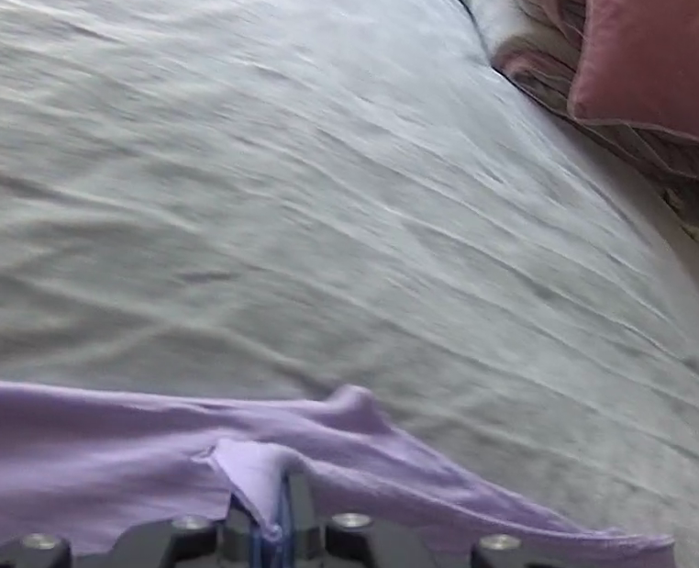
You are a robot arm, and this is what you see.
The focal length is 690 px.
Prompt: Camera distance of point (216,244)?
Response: 31.7cm

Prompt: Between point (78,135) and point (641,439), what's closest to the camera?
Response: point (78,135)

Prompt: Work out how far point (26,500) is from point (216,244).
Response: 17.0cm

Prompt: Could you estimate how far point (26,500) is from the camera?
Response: 16.8cm

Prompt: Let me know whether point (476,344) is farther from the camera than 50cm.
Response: no

